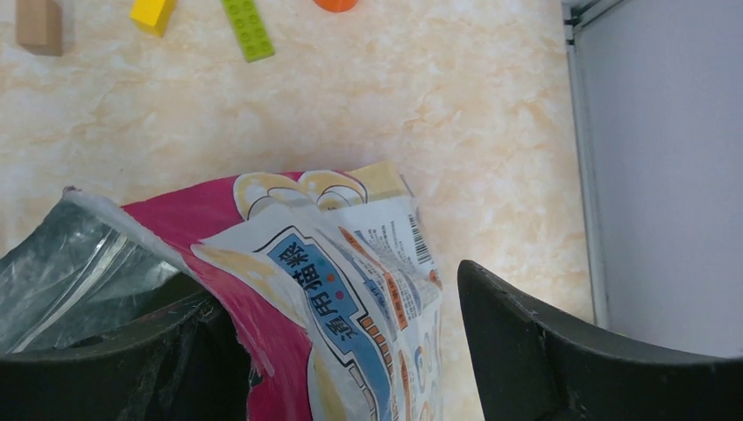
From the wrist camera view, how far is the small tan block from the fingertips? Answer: 420 mm in a straight line.
